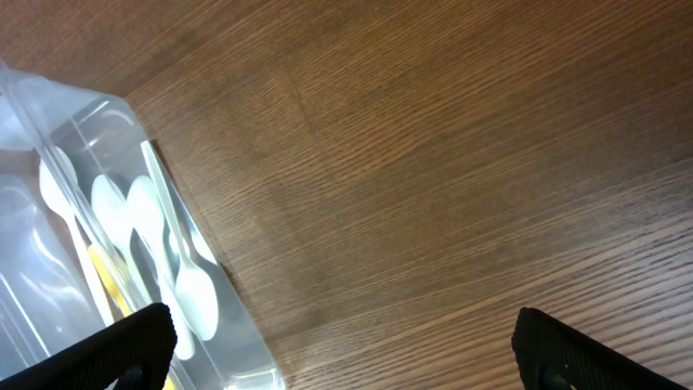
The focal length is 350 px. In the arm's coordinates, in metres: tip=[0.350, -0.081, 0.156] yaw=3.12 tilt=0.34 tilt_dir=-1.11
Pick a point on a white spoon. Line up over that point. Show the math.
White spoon: at (143, 209)
Where the gripper would land: (381, 213)
Error right in the image: about -0.198 m
Error up in the image: about -0.003 m
Image right, in the arm's axes = (cos(yaw), sin(yaw)) = (cos(3.12), sin(3.12)) = (-1.000, 0.022)
Image up, in the arm's axes = (-sin(yaw), cos(yaw)) = (-0.022, -1.000)
Move = error right * image right + error up * image up = -0.198 * (-1.000, 0.022) + (-0.003) * (-0.022, -1.000) = (0.198, -0.001) m
Goal = tip + move = (0.350, -0.081) + (0.198, -0.001) = (0.548, -0.082) m
Length of the move = sqrt(0.198^2 + (-0.001)^2) = 0.198 m
Lined up already (within 0.02 m)? 0.198 >= 0.02, so no
